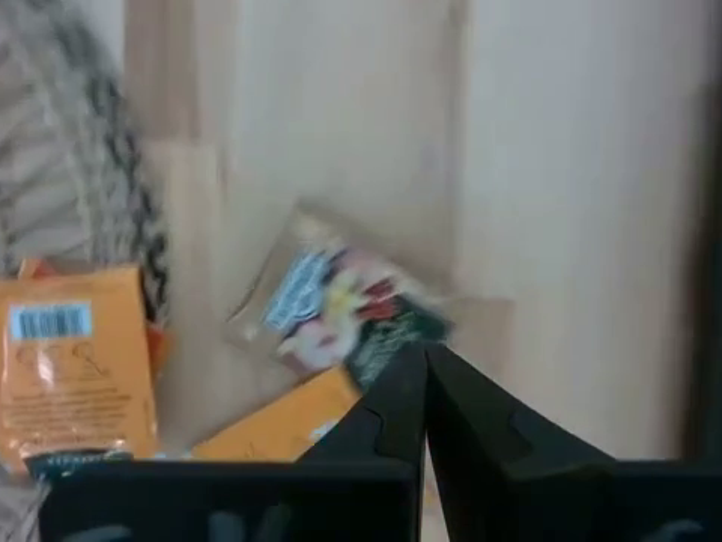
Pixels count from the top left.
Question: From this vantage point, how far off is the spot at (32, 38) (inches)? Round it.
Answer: 7

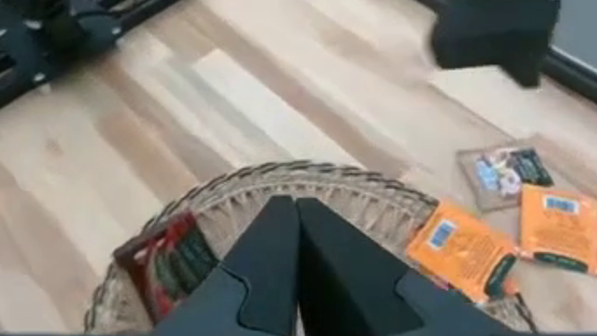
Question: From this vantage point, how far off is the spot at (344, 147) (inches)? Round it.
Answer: 23

